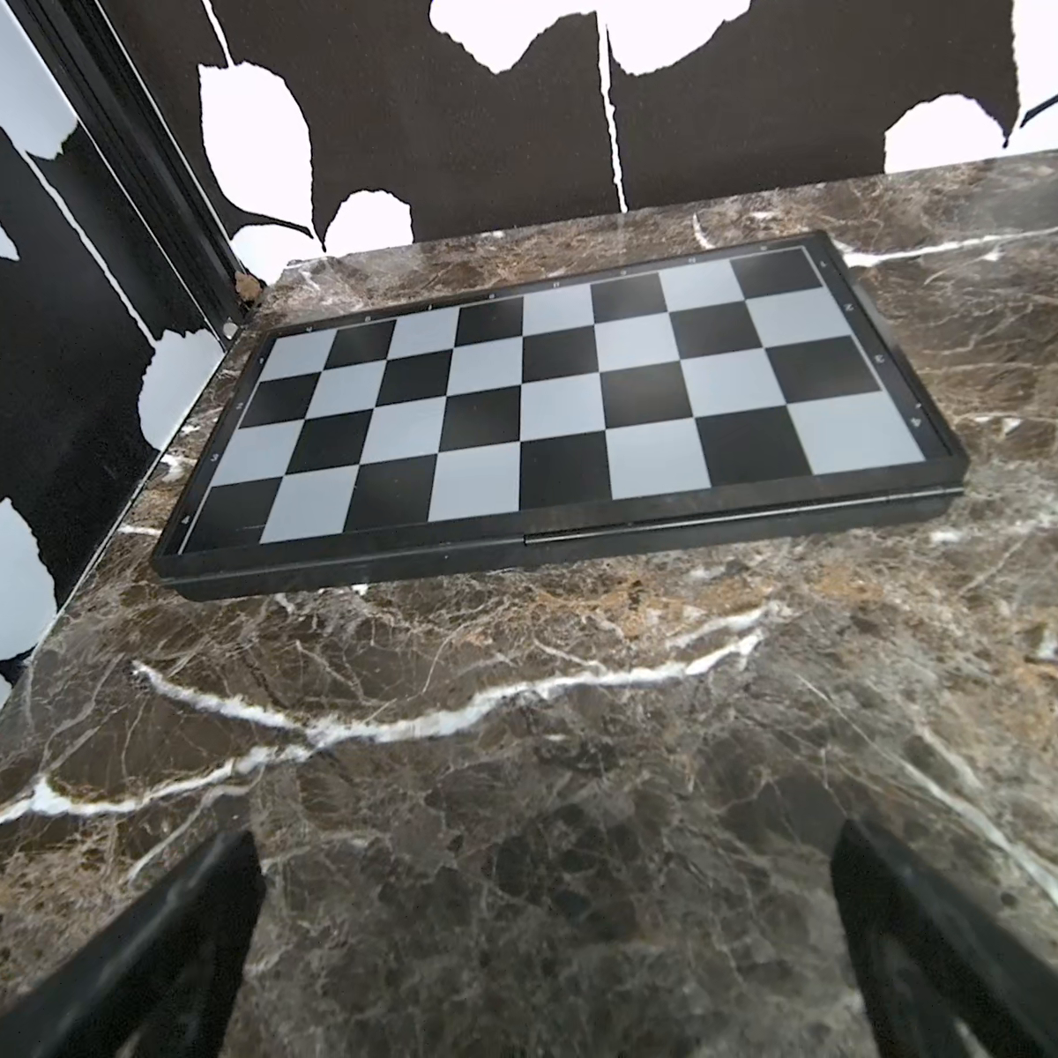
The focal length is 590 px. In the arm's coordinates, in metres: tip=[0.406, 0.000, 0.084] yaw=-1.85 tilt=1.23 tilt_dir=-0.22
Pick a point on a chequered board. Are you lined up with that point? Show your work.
Chequered board: pixel (575, 395)
Where the gripper would land if lowered vertically: (587, 941)
Error right in the image ≈ 0.009 m (measured in the arm's xy plane; from this camera angle, the point appears left of the landing spot)
Error up in the image ≈ 0.161 m
Image right, in the arm's axes = (cos(yaw), sin(yaw)) = (cos(-1.85), sin(-1.85)) = (-0.276, -0.961)
Image up, in the arm's axes = (-sin(yaw), cos(yaw)) = (0.961, -0.276)
Move = error right * image right + error up * image up = 0.009 * (-0.276, -0.961) + 0.161 * (0.961, -0.276) = (0.152, -0.053) m
Goal = tip + move = (0.406, 0.000) + (0.152, -0.053) = (0.558, -0.053) m
Distance to move = sqrt(0.152^2 + (-0.053)^2) = 0.161 m
Lined up (within 0.02 m)? 0.161 >= 0.02, so no
